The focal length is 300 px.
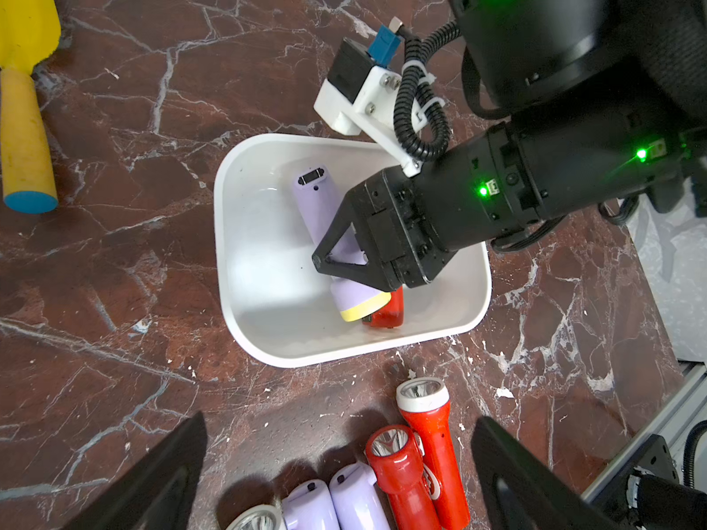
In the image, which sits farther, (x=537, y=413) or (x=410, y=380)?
(x=537, y=413)

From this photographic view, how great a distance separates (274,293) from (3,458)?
198 mm

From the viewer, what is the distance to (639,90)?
12.1 centimetres

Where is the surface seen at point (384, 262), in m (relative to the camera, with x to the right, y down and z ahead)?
(0.018, -0.001, 0.187)

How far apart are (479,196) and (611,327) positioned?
0.48 metres

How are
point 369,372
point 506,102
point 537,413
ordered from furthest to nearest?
point 537,413 > point 369,372 > point 506,102

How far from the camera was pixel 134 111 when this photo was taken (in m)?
0.24

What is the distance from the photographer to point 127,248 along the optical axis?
22.6 cm

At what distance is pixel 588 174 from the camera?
0.447 ft

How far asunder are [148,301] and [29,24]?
0.705 ft

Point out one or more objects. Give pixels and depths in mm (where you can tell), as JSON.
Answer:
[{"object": "lilac flashlight", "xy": [317, 202], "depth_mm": 234}, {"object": "yellow shovel", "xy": [14, 92], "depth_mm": 196}, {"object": "red flashlight", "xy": [389, 314]}]

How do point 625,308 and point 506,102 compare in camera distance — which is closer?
point 506,102

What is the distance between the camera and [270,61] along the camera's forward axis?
1.012 feet

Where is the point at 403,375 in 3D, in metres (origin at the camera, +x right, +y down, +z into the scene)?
(0.051, 0.107, 0.312)

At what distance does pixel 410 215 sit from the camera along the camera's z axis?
172 mm

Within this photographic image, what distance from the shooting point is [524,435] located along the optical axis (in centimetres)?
36.6

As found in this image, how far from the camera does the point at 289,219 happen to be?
285 millimetres
